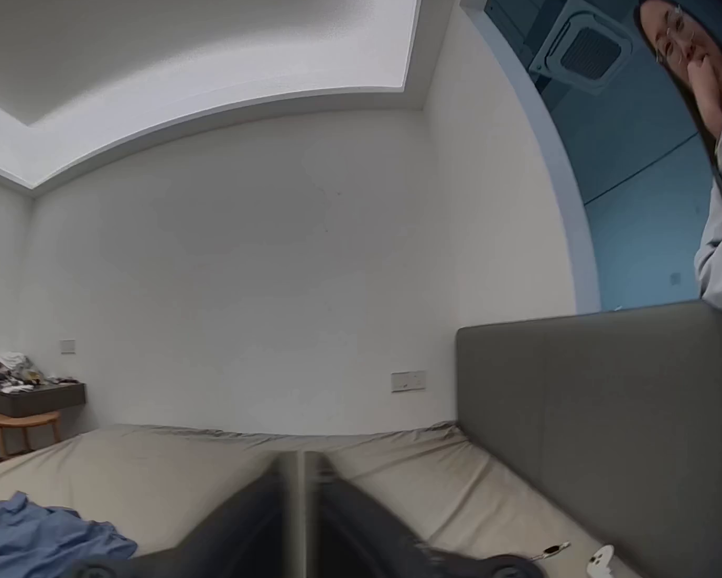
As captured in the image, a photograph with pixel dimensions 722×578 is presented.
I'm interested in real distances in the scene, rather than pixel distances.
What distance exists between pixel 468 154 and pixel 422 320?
0.830 meters

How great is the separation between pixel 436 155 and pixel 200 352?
1742 millimetres

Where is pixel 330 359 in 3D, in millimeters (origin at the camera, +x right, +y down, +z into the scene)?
(-145, 345, 1426)

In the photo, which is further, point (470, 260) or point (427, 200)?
point (427, 200)

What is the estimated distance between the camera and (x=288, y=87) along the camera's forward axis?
1.608 meters

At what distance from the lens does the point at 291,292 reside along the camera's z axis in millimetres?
1468

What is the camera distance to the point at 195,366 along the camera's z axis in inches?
53.72

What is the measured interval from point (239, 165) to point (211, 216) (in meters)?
0.358

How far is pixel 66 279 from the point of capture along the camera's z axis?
1383 millimetres

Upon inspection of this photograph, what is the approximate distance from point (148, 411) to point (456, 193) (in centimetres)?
207.4

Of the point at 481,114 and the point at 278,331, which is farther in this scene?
the point at 278,331

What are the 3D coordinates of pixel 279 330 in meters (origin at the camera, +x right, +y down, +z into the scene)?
(-0.405, 0.203, 1.432)

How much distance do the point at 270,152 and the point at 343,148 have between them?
42.2 cm

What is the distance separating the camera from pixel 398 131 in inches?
65.90

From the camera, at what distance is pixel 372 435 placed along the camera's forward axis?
1340 mm

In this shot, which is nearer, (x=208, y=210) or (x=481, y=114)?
(x=481, y=114)

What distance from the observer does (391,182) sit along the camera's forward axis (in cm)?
160.7

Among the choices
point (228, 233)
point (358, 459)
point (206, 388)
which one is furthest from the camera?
point (228, 233)

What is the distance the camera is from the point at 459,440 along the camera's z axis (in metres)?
1.187

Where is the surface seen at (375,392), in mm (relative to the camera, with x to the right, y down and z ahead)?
(80, 507, 1415)

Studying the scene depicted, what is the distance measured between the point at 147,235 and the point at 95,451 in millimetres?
1266

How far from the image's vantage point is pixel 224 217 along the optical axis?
4.975ft

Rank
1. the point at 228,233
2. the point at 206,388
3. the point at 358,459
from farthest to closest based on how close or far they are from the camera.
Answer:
the point at 228,233, the point at 206,388, the point at 358,459
